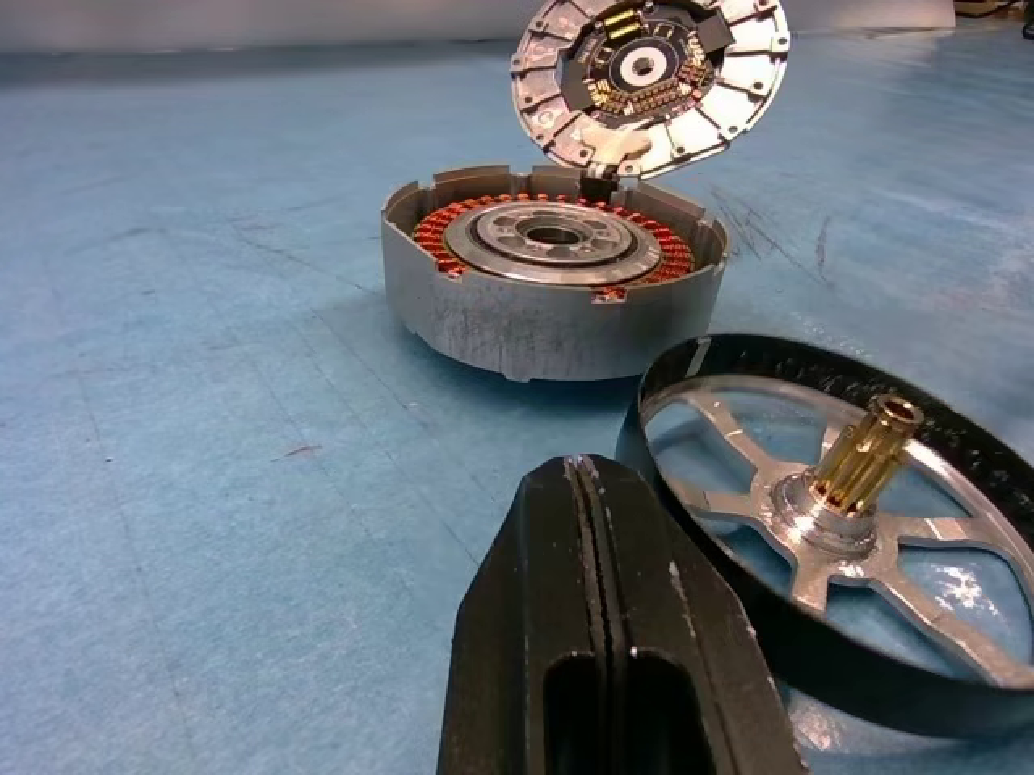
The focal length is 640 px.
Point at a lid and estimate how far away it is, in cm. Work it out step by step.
Location: (630, 89)
Endpoints: (512, 89), (776, 89)
Size in pixels = 776 − 512 = 264 px
Physical size ≈ 9.0 cm
Depth = focal length × physical size ÷ size in pixels = 640 × 9.0 ÷ 264 = 21.8 cm
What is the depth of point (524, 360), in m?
0.150
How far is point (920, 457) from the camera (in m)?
0.158
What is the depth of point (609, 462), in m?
0.086
